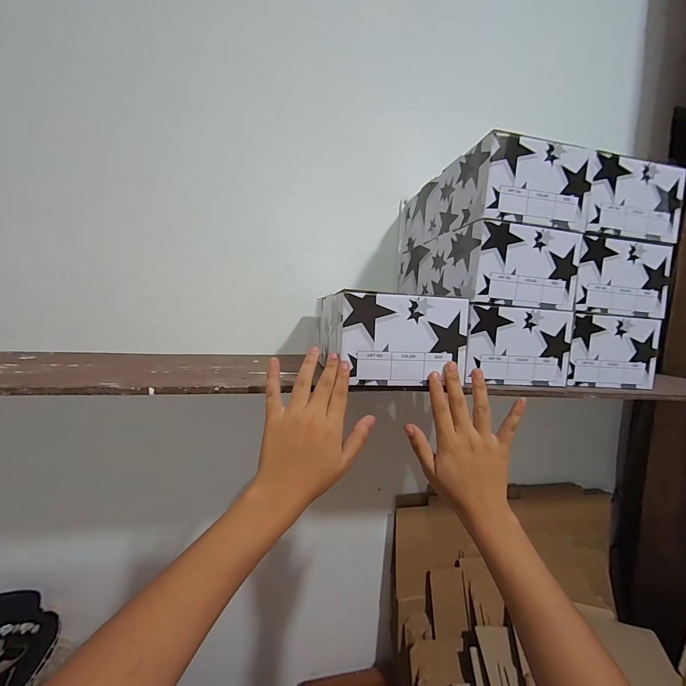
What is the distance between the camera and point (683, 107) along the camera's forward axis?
0.75 m

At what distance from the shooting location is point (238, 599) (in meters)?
0.73

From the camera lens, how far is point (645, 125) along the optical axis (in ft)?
2.61

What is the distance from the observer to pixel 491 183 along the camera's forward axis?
42.0 centimetres

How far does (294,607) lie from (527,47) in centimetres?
134.2

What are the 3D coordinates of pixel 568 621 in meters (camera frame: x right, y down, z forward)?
(0.180, 0.221, 0.276)

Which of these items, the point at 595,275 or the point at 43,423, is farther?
the point at 43,423

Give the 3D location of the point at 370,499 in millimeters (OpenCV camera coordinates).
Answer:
(59, 340, 756)

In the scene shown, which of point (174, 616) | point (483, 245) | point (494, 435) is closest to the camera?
point (174, 616)

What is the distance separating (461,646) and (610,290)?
723mm

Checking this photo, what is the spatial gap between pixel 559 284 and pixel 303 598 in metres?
0.79

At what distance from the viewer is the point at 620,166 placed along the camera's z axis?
45.6 centimetres

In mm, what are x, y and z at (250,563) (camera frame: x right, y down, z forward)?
(-71, 168, 265)

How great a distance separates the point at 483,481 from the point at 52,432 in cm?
87.8

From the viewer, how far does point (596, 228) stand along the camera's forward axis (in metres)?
0.46

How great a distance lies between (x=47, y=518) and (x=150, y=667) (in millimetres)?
772

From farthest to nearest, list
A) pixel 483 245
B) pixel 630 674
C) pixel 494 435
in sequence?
pixel 630 674
pixel 483 245
pixel 494 435

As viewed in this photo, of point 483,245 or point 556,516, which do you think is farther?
point 556,516

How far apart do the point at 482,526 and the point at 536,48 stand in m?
0.99

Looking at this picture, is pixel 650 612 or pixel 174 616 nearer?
pixel 174 616

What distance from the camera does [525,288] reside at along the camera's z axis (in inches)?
17.45

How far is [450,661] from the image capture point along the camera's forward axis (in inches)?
26.60

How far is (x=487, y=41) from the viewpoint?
2.595ft
